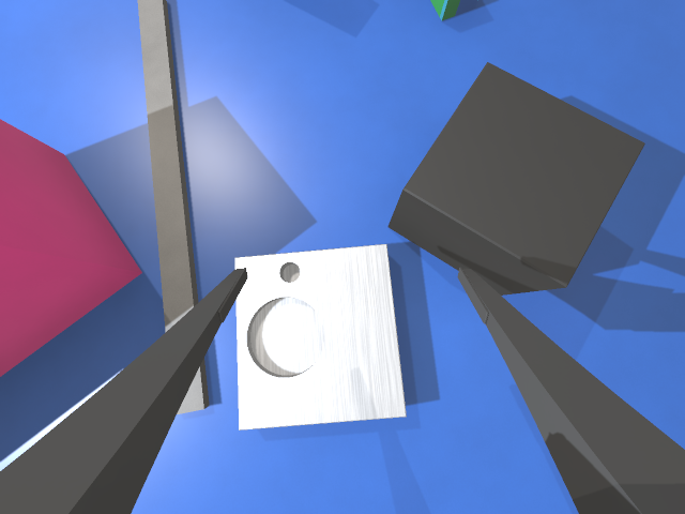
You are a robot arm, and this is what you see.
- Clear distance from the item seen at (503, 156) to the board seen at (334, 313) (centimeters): 1.4 cm
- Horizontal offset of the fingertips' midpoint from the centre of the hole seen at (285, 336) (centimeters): 4.6 cm
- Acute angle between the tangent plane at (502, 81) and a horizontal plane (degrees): 0 degrees
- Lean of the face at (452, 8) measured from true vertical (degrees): 0 degrees
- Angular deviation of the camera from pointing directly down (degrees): 10 degrees
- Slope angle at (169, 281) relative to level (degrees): 0 degrees
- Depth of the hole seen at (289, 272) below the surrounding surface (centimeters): 0.9 cm
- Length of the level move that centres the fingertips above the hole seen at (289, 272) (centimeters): 3.7 cm
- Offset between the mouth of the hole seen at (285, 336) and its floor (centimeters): 0.6 cm
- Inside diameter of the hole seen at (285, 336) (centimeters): 4.4 cm
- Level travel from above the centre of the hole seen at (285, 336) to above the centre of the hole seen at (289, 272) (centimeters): 3.6 cm
